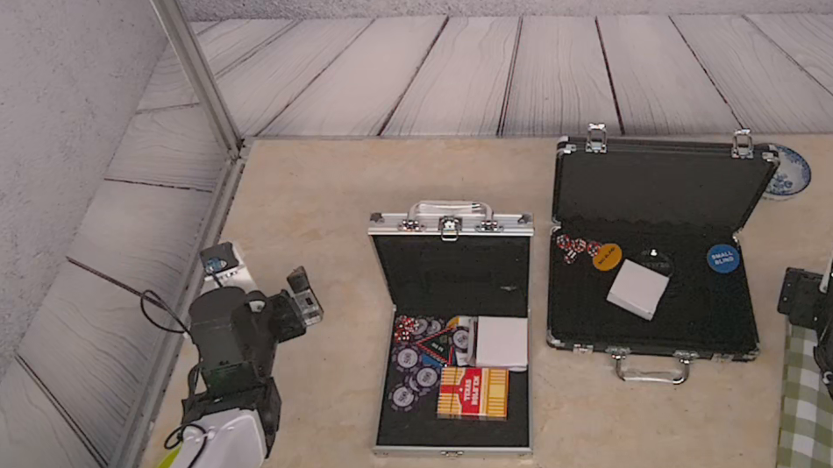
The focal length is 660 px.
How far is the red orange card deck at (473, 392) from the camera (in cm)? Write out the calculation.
Physical span ≈ 9.4 cm
Opposite edges: (437, 392), (509, 392)
Span in the image = 509 − 437 = 72 px
Depth = focal length × physical span / span in the image = 660 × 9.4 / 72 = 86.2 cm
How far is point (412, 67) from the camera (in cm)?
115.0
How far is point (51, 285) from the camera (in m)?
0.785
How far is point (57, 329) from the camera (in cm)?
79.3
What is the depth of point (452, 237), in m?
0.800
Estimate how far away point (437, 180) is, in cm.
117.0
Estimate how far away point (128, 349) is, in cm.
94.6
